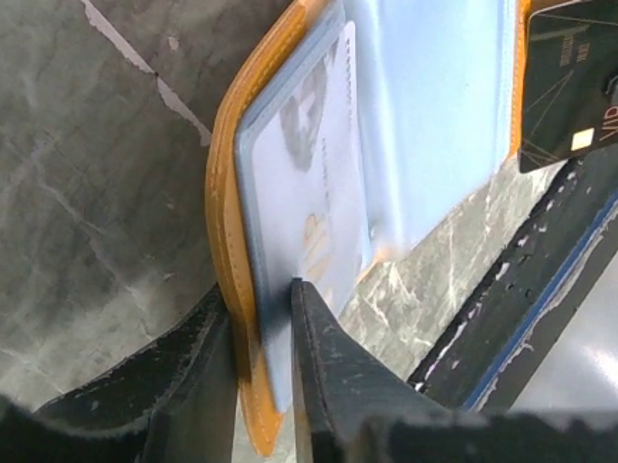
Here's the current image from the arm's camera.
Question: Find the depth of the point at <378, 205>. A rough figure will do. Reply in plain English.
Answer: From the lens, the point at <378, 205> is about 0.19 meters away.

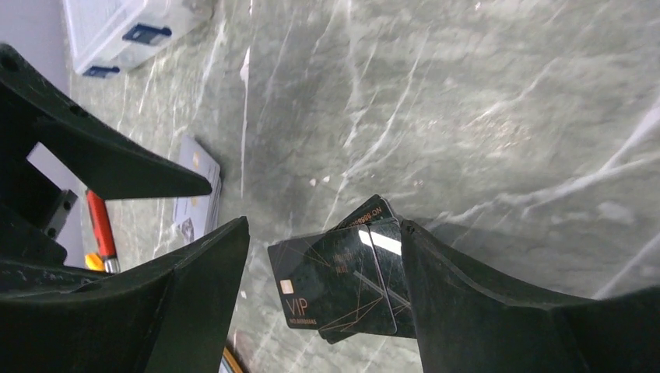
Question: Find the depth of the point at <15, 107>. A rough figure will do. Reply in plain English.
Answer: From the lens, the point at <15, 107> is about 0.17 meters away.

